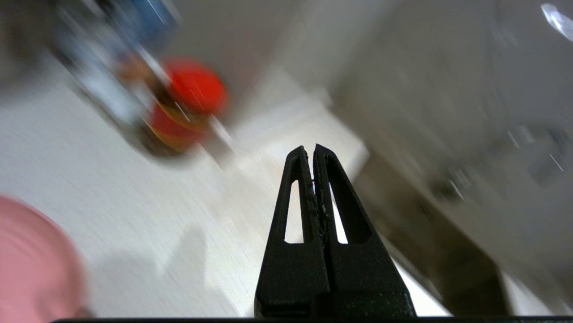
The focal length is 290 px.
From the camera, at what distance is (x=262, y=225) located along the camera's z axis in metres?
0.372

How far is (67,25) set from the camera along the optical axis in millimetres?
361

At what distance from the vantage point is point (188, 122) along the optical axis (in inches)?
13.40

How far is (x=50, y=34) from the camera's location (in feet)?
1.177

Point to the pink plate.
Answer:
(31,264)

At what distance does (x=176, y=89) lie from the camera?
12.87 inches
